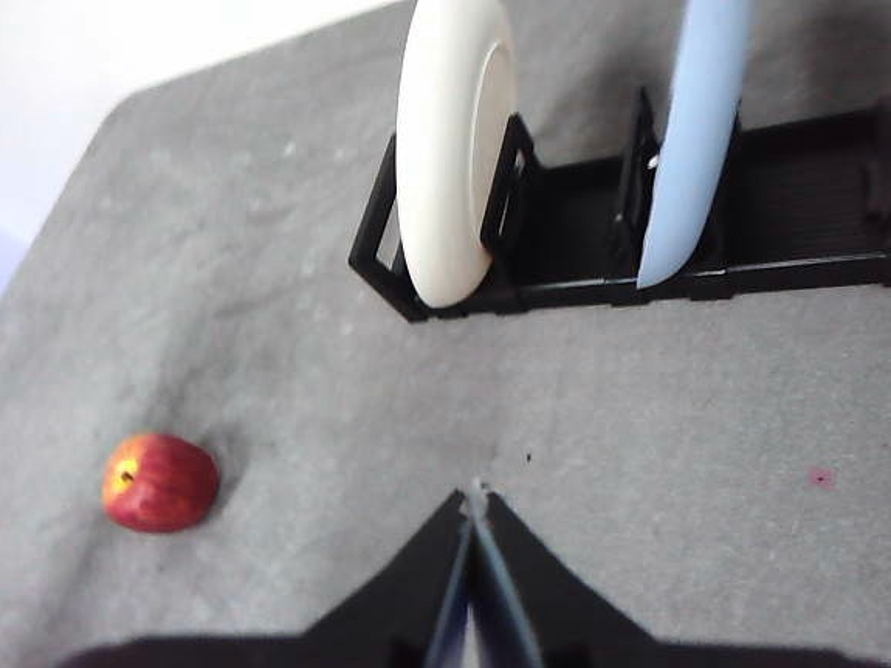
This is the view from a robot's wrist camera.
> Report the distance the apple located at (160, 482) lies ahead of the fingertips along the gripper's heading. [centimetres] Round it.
31 cm
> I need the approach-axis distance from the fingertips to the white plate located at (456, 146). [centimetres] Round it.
26 cm
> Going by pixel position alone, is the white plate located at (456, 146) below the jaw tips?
no
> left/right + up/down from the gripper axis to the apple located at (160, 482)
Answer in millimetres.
222 mm left / 177 mm down
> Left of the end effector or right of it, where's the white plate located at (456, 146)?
left
